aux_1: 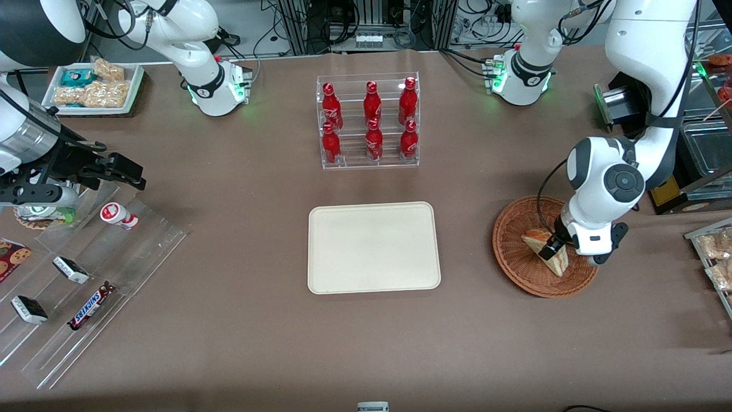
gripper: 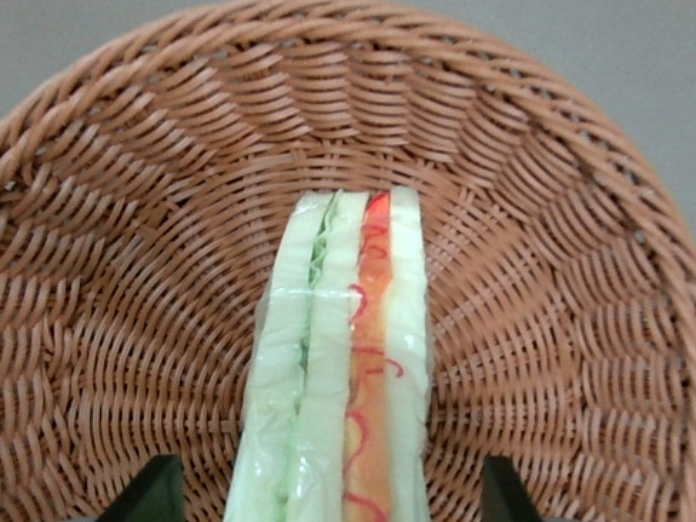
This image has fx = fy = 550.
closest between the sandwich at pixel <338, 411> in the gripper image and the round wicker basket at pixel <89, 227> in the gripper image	the sandwich
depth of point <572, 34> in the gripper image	9 inches
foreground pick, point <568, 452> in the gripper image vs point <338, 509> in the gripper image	point <338, 509> in the gripper image
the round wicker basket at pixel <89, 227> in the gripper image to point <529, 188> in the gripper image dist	7 inches
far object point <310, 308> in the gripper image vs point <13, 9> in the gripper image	point <13, 9> in the gripper image
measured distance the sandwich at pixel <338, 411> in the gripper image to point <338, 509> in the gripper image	1 inch
